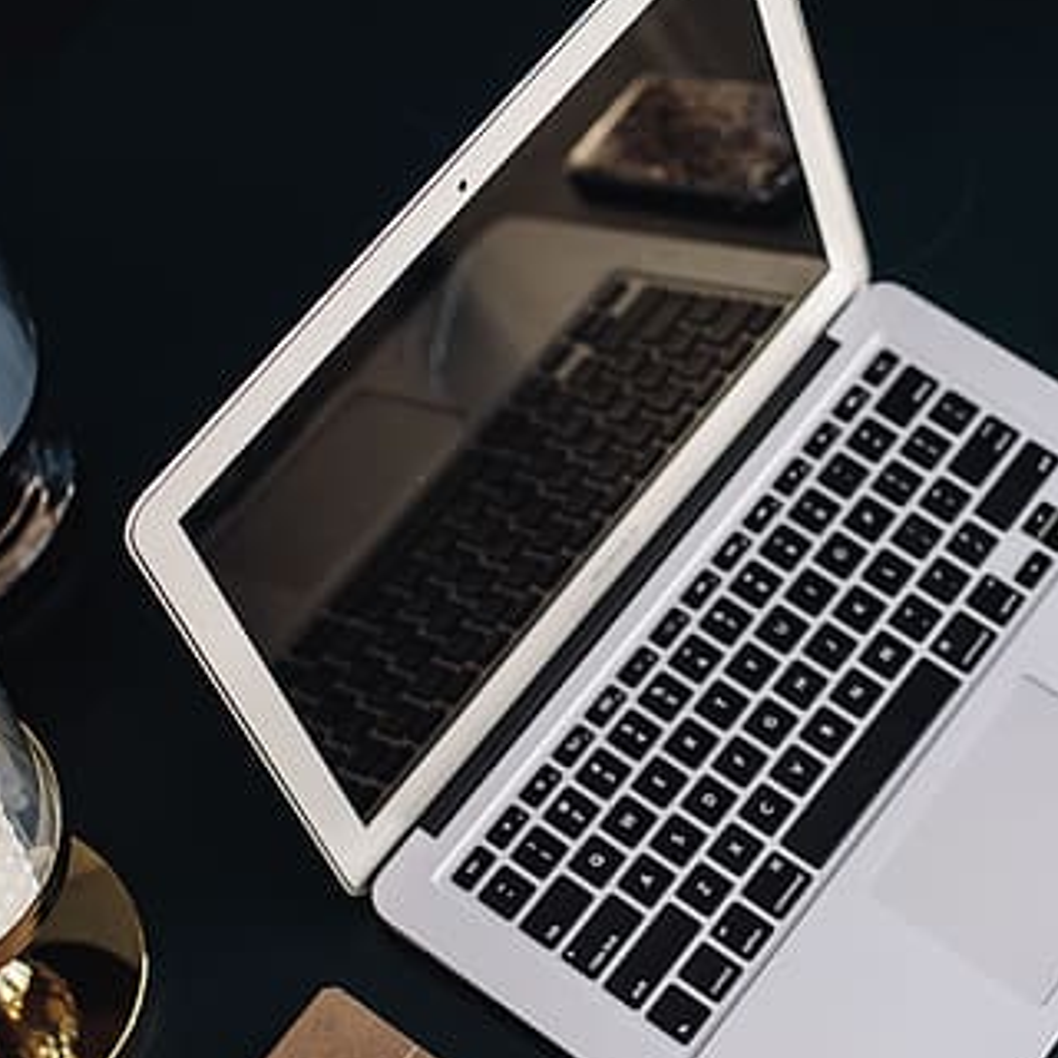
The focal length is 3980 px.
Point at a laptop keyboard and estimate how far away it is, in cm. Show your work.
Location: (781, 699)
Opposite edges: (563, 957), (1000, 421)
Size in pixels = sqrt((1000 - 563)^2 + (957 - 421)^2) = 692 px
Physical size ≈ 24.4 cm
Distance from the camera = focal length * physical size / size in pixels = 3980 * 24.4 / 692 = 140.3 cm
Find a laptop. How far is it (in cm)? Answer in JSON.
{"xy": [725, 610], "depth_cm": 141.9}
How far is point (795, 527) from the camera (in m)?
1.44
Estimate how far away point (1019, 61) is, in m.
1.53
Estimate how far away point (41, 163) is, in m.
1.54
